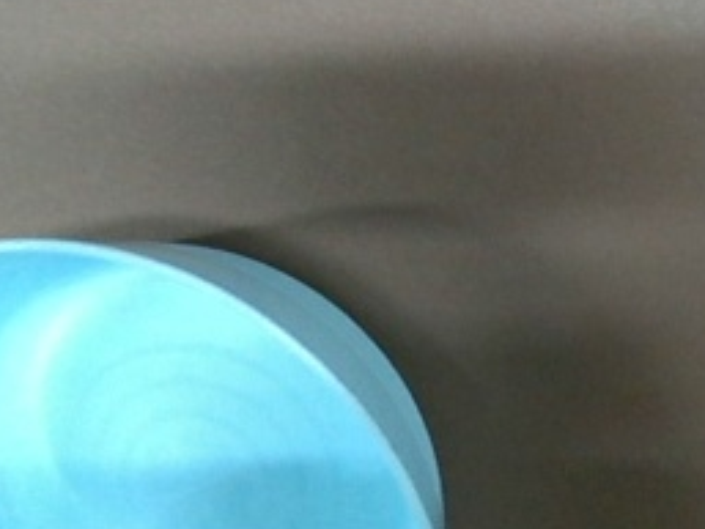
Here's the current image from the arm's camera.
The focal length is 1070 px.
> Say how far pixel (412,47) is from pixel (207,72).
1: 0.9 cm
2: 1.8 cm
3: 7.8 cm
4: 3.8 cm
4: 3.8 cm
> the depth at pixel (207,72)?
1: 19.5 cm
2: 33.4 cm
1: 19.5 cm
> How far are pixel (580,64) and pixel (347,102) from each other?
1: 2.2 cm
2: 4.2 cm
2: 4.2 cm
